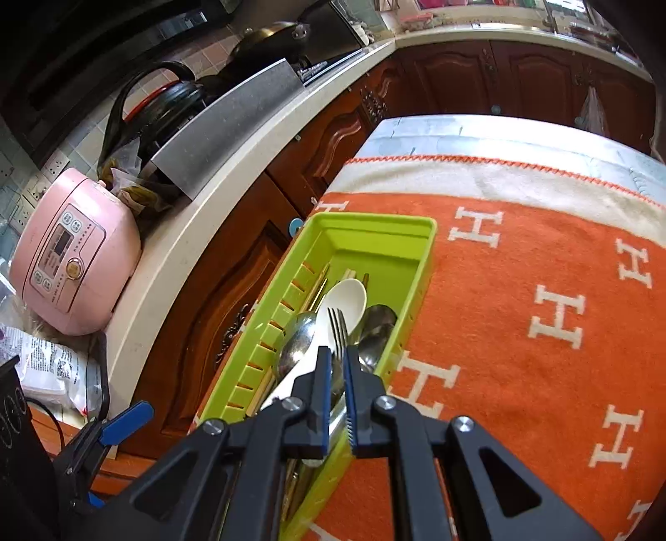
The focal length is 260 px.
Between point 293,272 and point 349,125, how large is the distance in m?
0.45

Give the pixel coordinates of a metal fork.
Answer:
(338, 329)

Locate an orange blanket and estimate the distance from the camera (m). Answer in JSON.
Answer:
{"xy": [520, 271], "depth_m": 0.162}

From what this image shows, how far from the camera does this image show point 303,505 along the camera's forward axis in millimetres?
104

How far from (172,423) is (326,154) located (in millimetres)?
544

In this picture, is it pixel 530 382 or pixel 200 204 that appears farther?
pixel 200 204

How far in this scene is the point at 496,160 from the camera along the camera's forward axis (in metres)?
0.22

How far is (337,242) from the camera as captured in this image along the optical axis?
248mm

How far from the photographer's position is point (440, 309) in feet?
0.59

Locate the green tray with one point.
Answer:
(418, 266)

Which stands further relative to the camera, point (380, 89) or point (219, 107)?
point (380, 89)

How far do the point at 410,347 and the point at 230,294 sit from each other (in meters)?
0.27

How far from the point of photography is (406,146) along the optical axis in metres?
0.31

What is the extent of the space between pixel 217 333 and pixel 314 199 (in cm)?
28.6

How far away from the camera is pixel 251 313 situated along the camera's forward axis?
26.8cm

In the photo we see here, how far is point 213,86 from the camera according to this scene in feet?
1.77

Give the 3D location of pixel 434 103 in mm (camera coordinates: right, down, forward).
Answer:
(396, -725, 755)

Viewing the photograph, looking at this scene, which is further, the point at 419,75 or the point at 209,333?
the point at 419,75

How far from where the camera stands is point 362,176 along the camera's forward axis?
309 millimetres

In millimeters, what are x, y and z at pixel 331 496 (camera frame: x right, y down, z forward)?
(-2, 152, 138)
